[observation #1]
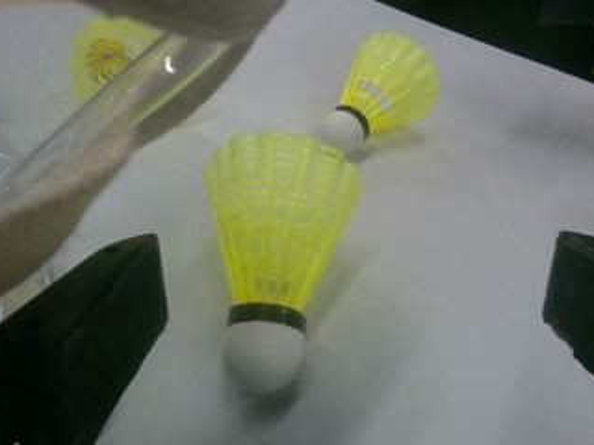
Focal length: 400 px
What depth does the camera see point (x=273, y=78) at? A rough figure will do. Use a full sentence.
The photo places point (x=273, y=78) at a depth of 0.32 m.
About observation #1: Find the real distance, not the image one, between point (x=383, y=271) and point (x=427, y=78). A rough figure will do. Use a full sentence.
The vector from point (x=383, y=271) to point (x=427, y=78) has a length of 0.13 m.
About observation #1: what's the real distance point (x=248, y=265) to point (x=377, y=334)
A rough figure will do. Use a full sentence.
From point (x=248, y=265) to point (x=377, y=334) it is 0.06 m.
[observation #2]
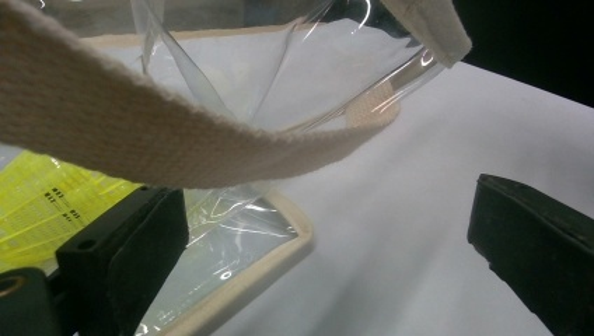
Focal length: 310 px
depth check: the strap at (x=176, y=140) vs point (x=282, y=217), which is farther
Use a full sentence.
As for the strap at (x=176, y=140) and point (x=282, y=217), the farther away is point (x=282, y=217).
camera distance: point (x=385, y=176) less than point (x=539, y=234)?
no
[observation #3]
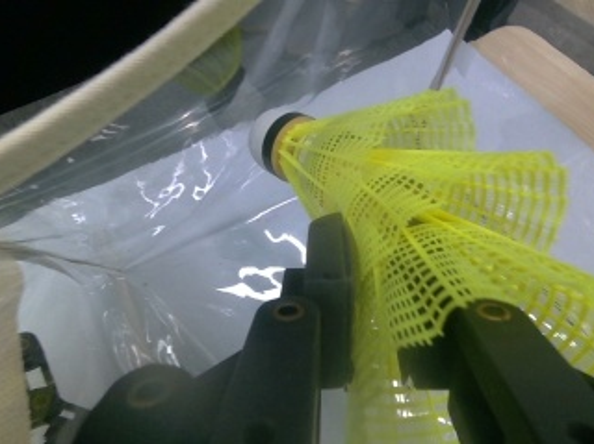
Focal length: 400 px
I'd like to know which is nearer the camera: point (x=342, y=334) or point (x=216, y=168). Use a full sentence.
Of point (x=342, y=334) and point (x=216, y=168), the camera is closer to point (x=342, y=334).
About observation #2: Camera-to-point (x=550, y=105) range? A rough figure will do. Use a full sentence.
From where the picture was taken, point (x=550, y=105) is about 0.45 m away.
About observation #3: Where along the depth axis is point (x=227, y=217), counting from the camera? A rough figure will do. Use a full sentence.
Seen from the camera, point (x=227, y=217) lies at a depth of 0.29 m.
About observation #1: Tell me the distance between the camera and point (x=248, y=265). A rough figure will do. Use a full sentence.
Point (x=248, y=265) appears at a camera distance of 0.14 m.
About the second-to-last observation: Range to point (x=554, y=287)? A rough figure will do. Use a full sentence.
Along the camera's viewing axis, point (x=554, y=287) is 0.06 m out.
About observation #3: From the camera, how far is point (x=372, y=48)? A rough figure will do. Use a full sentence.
Point (x=372, y=48) is at a depth of 0.36 m.
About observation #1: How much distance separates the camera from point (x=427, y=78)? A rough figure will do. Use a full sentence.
The range from the camera to point (x=427, y=78) is 0.25 m.
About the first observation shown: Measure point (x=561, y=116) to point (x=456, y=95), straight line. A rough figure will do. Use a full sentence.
distance from point (x=561, y=116) to point (x=456, y=95) is roughly 0.10 m
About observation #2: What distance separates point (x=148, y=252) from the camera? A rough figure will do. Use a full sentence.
The distance between the camera and point (x=148, y=252) comes out to 0.07 m.
